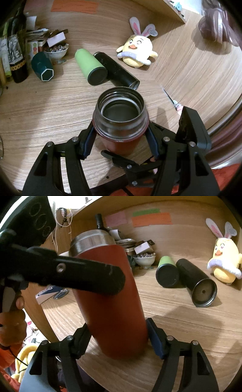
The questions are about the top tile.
i need the depth for the black cup seen at column 116, row 70
A) 137 mm B) 567 mm C) 278 mm
-> C) 278 mm
In three-dimensional space, how far apart are the black cup seen at column 116, row 70 and the yellow bunny plush seen at column 137, row 52?
A) 94 mm B) 198 mm C) 879 mm D) 417 mm
-> B) 198 mm
Is the green cup seen at column 92, row 68 in excess of 480 mm from the lens?
A) Yes B) No
-> B) No
distance camera the surface at column 84, row 37
A) 1087 mm B) 355 mm C) 621 mm
-> B) 355 mm
For the log: distance between the red cup seen at column 121, row 145 and the bowl seen at column 58, row 53?
A) 168 mm B) 362 mm
-> B) 362 mm
For this photo, is the yellow bunny plush seen at column 137, row 52 or the bowl seen at column 58, row 53 closer to the camera?
A) the bowl B) the yellow bunny plush
-> A) the bowl
Is the surface at column 134, row 33 further away from the camera than the red cup seen at column 121, row 145?
A) No B) Yes
-> B) Yes
Range to the surface at column 176, row 123?
A) 295 mm B) 158 mm
-> A) 295 mm
